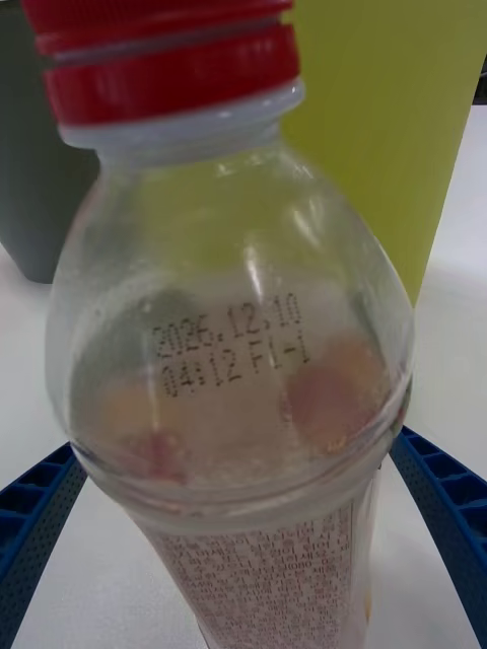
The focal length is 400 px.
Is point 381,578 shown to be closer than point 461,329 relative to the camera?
Yes

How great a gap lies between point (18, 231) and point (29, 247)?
0.02m

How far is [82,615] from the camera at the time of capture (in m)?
0.17

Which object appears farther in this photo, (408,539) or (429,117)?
(408,539)

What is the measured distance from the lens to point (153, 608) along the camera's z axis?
168mm

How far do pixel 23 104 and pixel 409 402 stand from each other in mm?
345

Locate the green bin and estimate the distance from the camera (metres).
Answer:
(397, 113), 0.142 metres

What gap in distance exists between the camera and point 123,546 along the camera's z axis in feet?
0.62

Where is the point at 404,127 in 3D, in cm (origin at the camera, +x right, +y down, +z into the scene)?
(6.1, -7.5, 14.7)

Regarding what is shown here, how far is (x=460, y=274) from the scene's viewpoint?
0.32 metres

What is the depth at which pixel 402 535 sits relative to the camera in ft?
0.58

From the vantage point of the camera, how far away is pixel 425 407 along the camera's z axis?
0.23 m

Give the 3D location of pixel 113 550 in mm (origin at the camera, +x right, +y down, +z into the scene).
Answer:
(-61, 107, 190)

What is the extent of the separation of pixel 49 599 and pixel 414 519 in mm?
169

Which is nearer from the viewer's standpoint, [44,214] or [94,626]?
[94,626]

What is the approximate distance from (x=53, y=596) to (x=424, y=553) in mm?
165

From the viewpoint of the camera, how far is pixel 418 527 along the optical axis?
179mm

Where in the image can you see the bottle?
(232, 335)

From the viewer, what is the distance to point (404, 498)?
191 millimetres
